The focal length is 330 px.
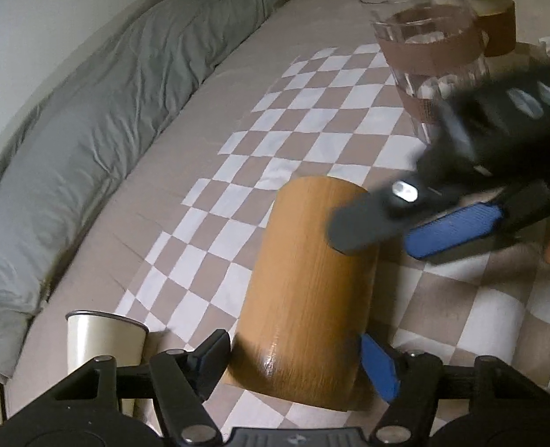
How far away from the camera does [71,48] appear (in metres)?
0.989

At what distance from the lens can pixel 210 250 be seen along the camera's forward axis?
0.317 meters

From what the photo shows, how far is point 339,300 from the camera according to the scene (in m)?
0.146

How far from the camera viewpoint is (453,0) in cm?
15.5

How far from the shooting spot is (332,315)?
141 millimetres

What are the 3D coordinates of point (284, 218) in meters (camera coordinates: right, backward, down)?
(0.005, -0.178, -0.003)

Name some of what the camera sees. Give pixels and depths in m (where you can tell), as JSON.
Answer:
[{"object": "checkered blanket", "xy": [341, 123], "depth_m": 0.329}, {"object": "brown cup", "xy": [311, 291], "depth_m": 0.145}, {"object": "glass jar", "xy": [430, 54]}, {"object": "white cup", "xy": [101, 345], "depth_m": 0.238}]

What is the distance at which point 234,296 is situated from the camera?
267 mm

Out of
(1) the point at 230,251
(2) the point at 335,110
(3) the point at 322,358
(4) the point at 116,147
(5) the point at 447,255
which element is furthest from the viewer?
(4) the point at 116,147

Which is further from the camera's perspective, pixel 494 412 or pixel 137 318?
pixel 137 318

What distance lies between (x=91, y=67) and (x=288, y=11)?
0.718 meters

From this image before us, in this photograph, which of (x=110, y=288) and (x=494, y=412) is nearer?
(x=494, y=412)

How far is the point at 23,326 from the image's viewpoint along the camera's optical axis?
67.8 centimetres

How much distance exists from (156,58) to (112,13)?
1.522ft

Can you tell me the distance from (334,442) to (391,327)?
0.144 meters

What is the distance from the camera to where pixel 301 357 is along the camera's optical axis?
134 mm

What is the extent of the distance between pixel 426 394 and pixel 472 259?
0.460 ft

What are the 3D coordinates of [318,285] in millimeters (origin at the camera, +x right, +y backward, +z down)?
(20, -147, 28)
